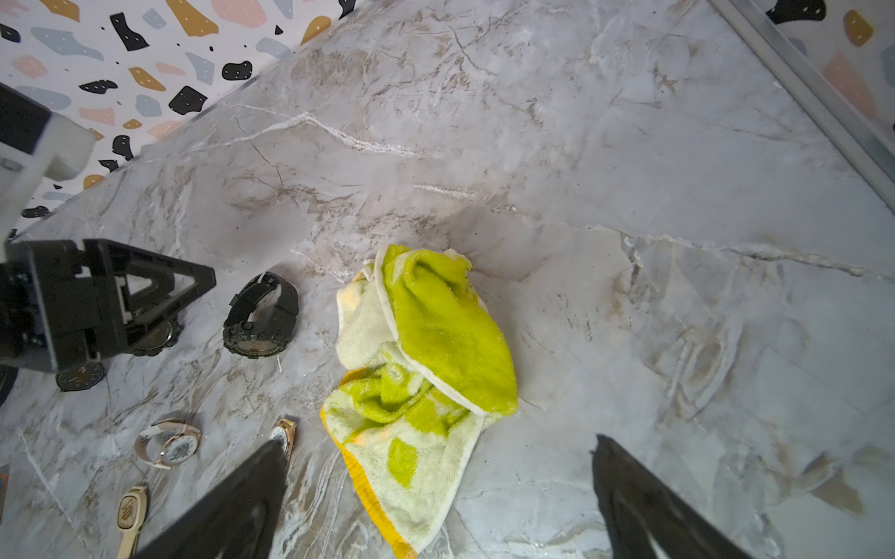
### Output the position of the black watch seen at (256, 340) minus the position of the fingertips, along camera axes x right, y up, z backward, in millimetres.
(-177, -6, -205)

